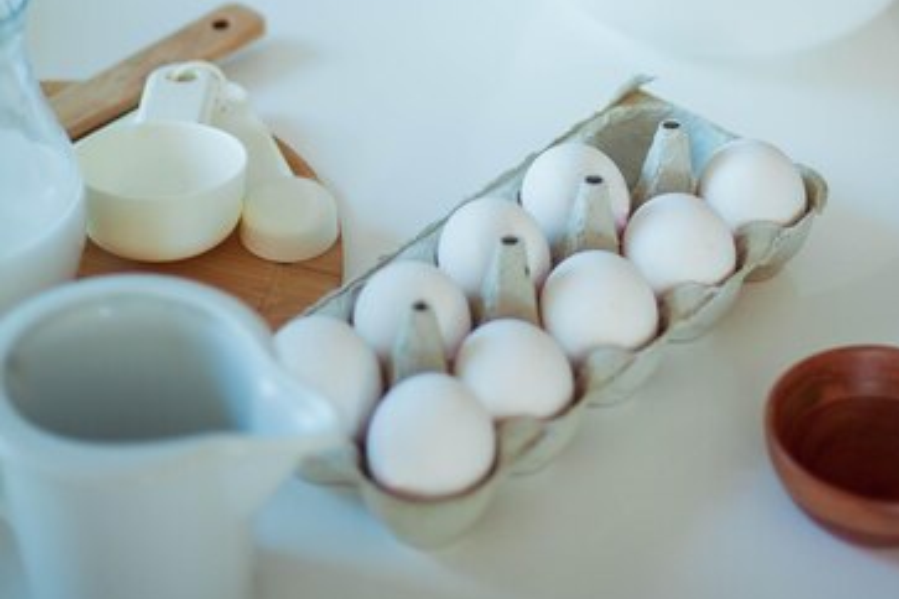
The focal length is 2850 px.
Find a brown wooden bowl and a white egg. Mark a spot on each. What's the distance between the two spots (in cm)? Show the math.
Brown wooden bowl: pixel (882, 441), depth ≈ 103.6 cm
White egg: pixel (429, 439), depth ≈ 98.3 cm
Gap in the image plane ≈ 16.4 cm
Depth gap = 103.6 - 98.3 = 5.3 cm
Total distance = √(gap in the image plane² + depth gap²) = √(16.4² + 5.3²) = 17.2 cm
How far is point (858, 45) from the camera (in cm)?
131.7
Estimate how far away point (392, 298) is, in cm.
103.8
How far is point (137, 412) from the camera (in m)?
0.970
